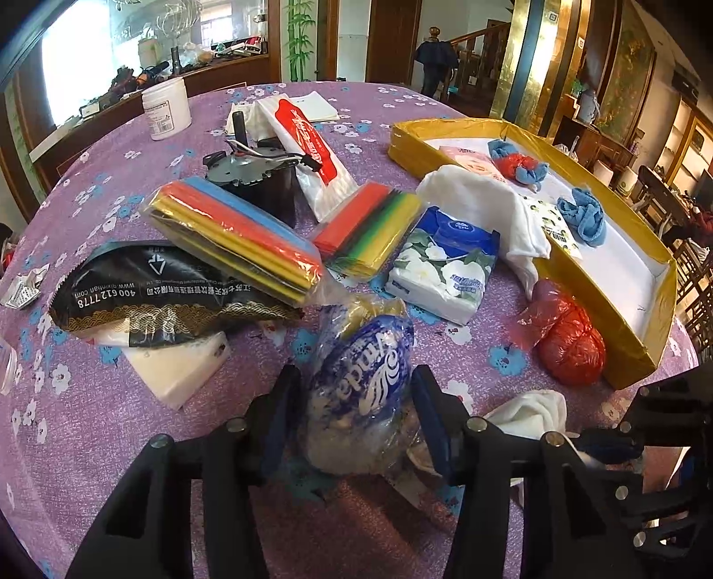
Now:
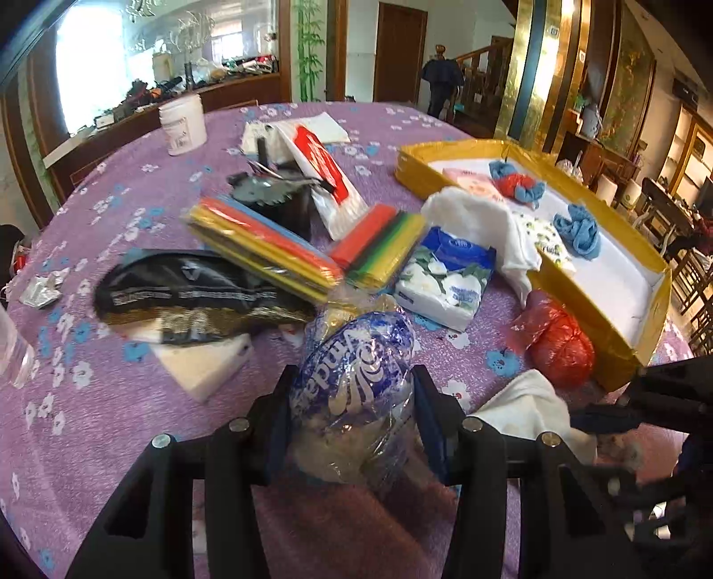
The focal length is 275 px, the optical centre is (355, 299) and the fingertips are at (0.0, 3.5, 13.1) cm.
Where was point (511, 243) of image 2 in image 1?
[518, 227]
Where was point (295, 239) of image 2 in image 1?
[272, 225]
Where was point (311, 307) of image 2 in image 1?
[292, 302]
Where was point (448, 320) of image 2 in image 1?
[448, 313]
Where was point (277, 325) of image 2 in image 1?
[255, 321]
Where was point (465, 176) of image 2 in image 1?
[463, 154]
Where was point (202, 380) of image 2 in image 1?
[175, 385]
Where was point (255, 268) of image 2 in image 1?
[221, 261]
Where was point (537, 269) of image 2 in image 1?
[546, 256]
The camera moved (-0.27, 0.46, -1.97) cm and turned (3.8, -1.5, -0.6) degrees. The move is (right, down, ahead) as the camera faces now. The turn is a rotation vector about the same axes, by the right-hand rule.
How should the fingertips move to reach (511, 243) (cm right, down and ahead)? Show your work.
Match in image 1: (518, 227)
Lens distortion: too large to triangulate
Depth by eye ~ 15.8 cm
Right of the camera ~ 10.3 cm
Down from the camera ~ -3.7 cm
Offset = (right, down, depth) - fingertips = (10.3, -3.7, 15.8) - (0.0, 3.5, 13.1) = (10.3, -7.2, 2.7) cm
Would closing now pinch that exact spot? no
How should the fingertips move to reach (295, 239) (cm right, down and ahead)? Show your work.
Match in image 1: (272, 225)
Lens distortion: too large to triangulate
Depth by eye ~ 14.1 cm
Right of the camera ~ -3.2 cm
Down from the camera ~ -3.2 cm
Offset = (right, down, depth) - fingertips = (-3.2, -3.2, 14.1) - (0.0, 3.5, 13.1) = (-3.2, -6.7, 1.0) cm
Would closing now pinch that exact spot? no
